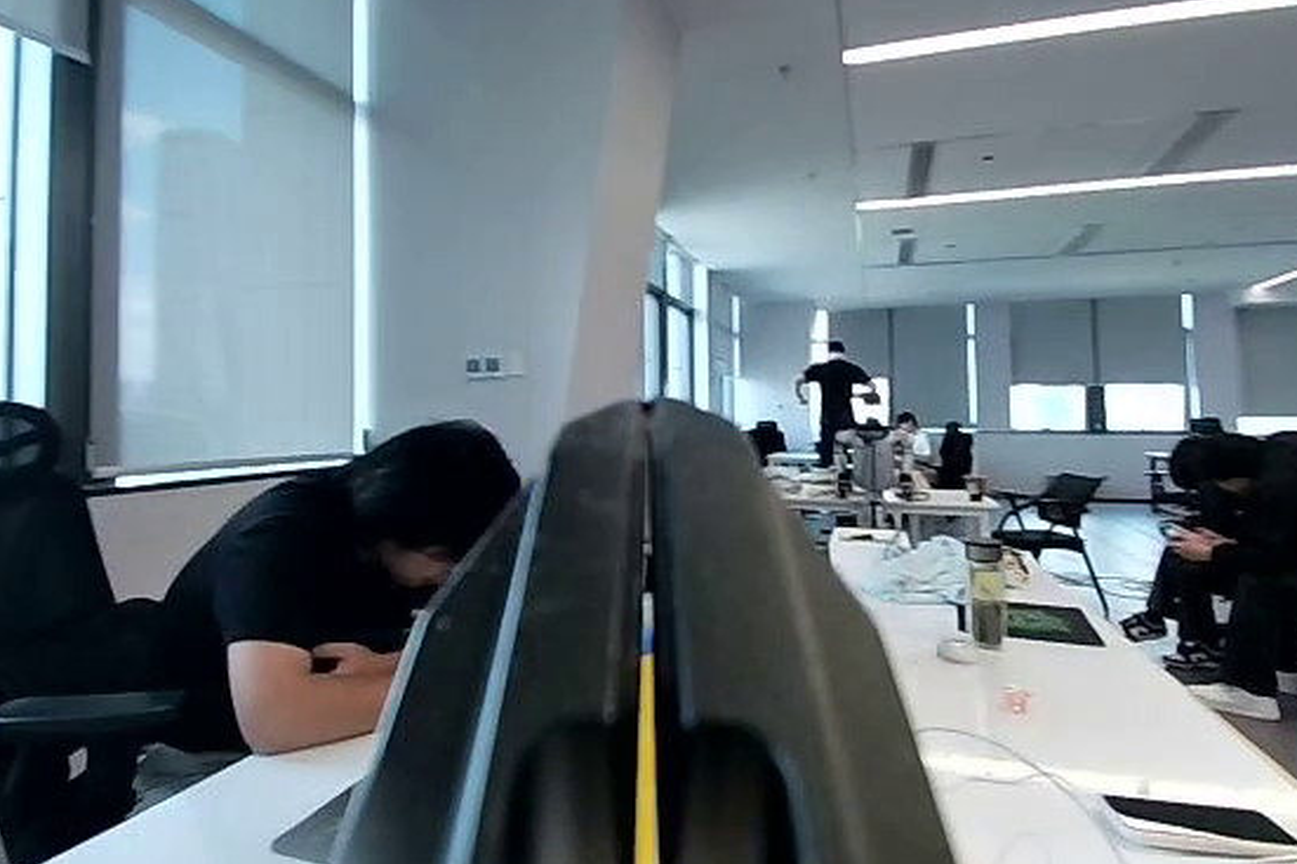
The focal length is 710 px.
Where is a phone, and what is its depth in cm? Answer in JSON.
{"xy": [1173, 825], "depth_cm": 67.6}
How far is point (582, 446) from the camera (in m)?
0.080
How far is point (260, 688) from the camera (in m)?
0.891
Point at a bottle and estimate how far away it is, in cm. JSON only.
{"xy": [985, 554], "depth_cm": 125.0}
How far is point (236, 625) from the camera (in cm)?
93.5
